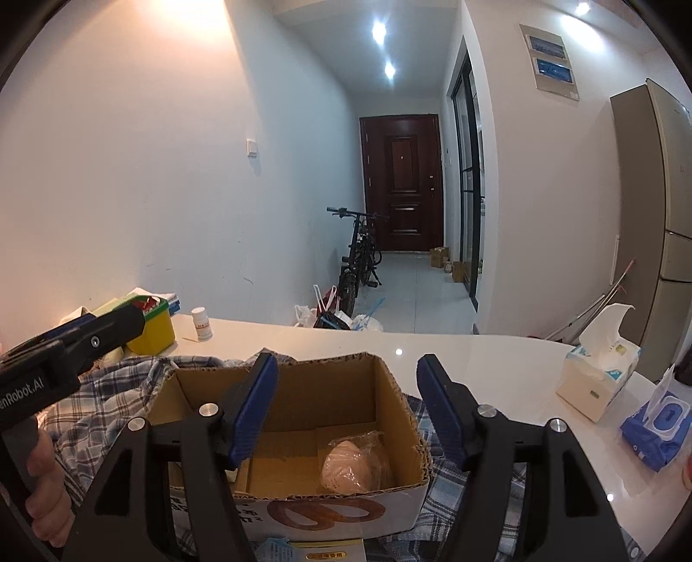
From the camera's point of view, which is nearer: the surface at [437, 311] or the bagged pink sponge located at [352, 467]?
Answer: bagged pink sponge located at [352, 467]
distance camera the surface at [382, 154]
(in cm) Round it. Digits only.
Answer: 362
i need the depth for the surface at [327, 180]
(in cm) Round it. Digits only.
Answer: 231
